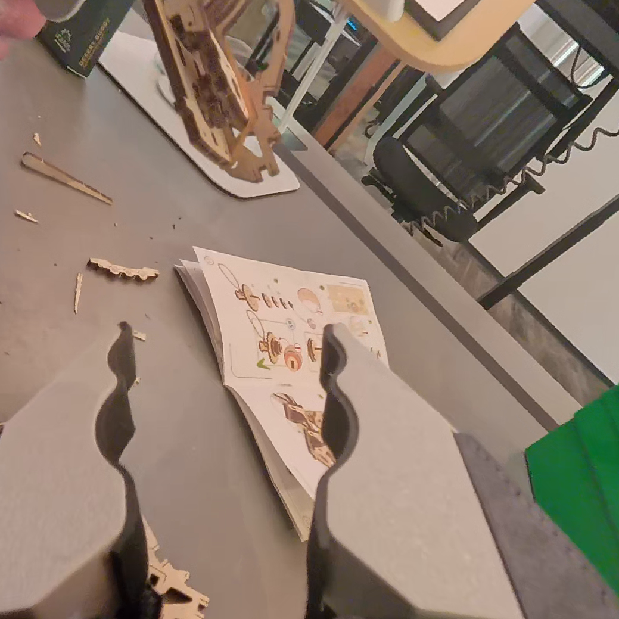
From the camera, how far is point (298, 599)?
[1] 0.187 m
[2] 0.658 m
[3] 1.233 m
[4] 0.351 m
1
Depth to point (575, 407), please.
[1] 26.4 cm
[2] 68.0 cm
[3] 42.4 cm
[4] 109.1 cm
2
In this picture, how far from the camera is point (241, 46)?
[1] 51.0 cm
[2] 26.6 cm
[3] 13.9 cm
1
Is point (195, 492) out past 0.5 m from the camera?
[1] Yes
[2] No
2
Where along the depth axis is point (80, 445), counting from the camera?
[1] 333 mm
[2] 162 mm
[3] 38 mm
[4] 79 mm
4
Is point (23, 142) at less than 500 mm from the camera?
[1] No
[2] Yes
2
